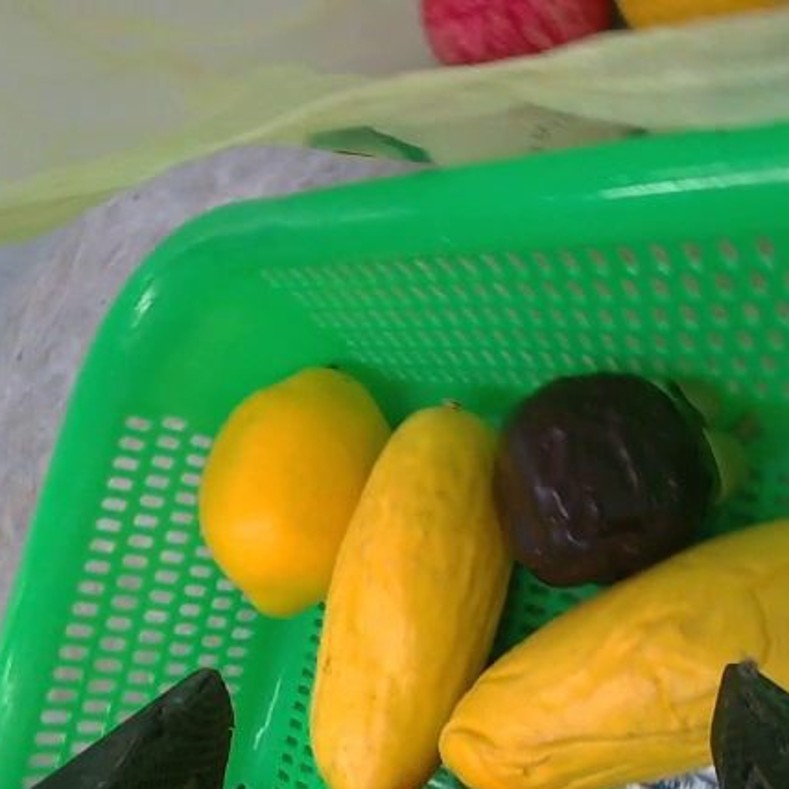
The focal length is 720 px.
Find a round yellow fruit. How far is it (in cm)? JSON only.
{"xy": [288, 483], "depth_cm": 23.7}
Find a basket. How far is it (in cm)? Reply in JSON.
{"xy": [635, 164], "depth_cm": 14.2}
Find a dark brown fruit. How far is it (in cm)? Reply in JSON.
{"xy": [603, 476], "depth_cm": 17.9}
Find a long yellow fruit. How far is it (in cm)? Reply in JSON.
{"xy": [410, 609], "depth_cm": 20.5}
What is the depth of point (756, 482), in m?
0.21
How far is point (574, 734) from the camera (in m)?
0.17
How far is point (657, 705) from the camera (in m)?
0.16
